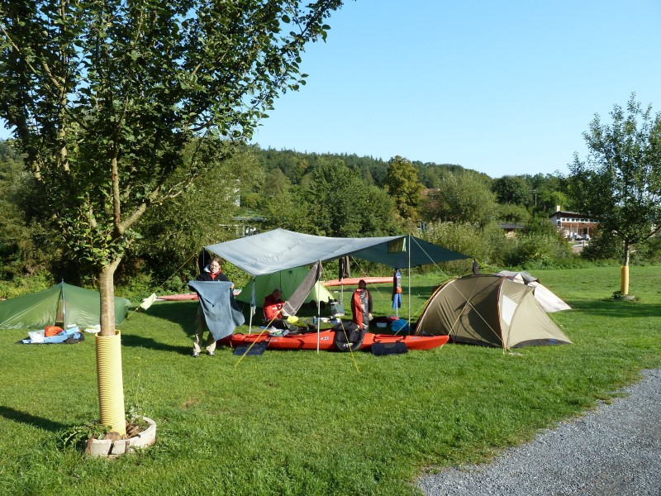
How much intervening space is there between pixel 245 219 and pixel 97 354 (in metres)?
26.7

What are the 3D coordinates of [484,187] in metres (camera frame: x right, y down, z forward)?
(16.38, -6.45, 57.22)

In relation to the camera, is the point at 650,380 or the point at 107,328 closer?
the point at 107,328

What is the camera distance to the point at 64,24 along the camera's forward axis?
427 centimetres

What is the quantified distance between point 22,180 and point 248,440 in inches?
1020

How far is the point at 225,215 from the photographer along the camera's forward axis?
24453mm

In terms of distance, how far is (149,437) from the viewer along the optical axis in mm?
5137

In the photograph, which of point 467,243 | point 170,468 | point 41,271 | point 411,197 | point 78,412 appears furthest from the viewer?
point 411,197

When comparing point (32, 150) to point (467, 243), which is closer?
point (32, 150)

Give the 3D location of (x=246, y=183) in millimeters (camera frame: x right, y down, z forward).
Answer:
(-4432, -3384, 28453)

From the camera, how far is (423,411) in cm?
633

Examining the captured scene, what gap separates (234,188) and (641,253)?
1768 cm

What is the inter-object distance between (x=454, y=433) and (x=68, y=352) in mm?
7832

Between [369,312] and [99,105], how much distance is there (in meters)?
8.36

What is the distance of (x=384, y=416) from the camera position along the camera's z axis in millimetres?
6188

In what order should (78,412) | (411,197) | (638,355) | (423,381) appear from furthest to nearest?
(411,197) > (638,355) > (423,381) > (78,412)

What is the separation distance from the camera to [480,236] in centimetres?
3675

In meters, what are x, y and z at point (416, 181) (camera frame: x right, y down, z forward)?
(11.08, -8.62, 69.75)

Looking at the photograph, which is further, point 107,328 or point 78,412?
point 78,412

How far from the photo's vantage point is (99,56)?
15.2 ft

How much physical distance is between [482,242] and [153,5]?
34.4 meters

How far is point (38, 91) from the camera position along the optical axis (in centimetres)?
487

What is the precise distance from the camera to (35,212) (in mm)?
25266
